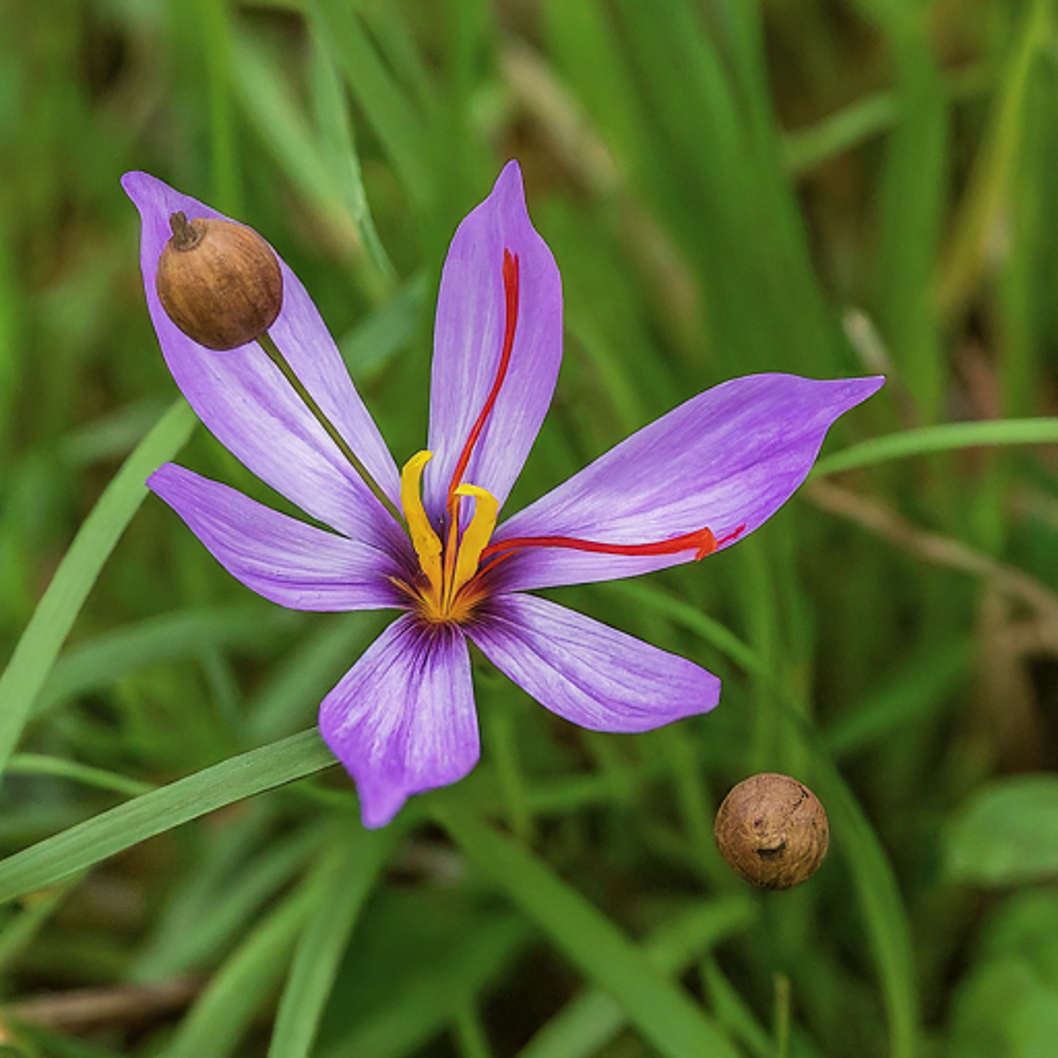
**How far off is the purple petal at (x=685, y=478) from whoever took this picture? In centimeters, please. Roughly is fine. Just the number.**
16

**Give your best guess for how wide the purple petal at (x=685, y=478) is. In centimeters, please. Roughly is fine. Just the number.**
1

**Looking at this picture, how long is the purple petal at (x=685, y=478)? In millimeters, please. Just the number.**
35

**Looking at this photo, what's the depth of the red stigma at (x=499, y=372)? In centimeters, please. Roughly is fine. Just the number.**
16

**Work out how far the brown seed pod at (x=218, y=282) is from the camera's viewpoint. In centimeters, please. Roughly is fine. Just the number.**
14

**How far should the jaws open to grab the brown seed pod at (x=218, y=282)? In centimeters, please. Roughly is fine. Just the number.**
1

